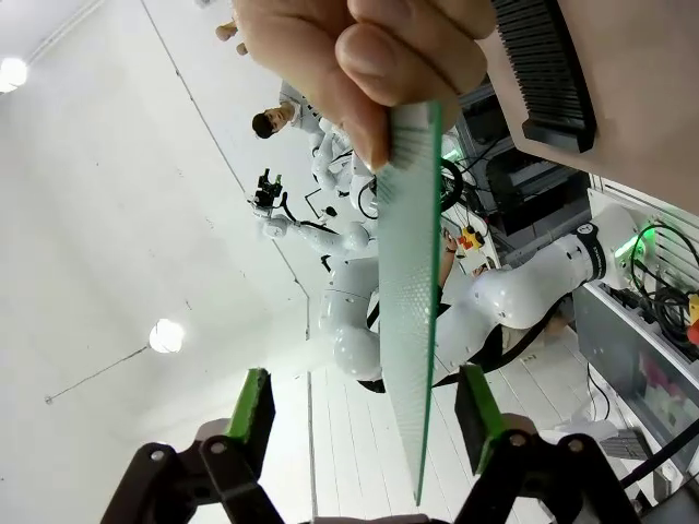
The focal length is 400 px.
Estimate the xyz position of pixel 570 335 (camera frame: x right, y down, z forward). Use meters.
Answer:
(1.913, 0.563, 3.026)

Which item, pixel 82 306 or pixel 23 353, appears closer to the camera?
pixel 23 353

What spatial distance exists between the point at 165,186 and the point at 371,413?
3668mm

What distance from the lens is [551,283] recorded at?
28.37 inches

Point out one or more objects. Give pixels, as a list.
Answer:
- PCB (407, 284)

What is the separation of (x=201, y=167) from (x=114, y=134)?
4.144ft

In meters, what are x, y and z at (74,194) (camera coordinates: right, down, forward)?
(-3.707, -1.024, 4.293)

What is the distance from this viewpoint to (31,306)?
390.8cm

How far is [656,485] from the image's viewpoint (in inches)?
35.12

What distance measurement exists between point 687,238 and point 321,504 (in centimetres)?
299.8

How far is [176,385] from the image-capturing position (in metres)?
5.088

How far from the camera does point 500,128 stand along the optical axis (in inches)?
67.20

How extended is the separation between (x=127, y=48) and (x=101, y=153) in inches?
54.14

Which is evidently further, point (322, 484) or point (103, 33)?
point (103, 33)

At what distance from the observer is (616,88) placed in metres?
0.415

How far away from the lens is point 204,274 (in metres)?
5.220

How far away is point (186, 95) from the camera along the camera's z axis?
4.084 meters

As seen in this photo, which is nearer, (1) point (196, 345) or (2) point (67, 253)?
(2) point (67, 253)
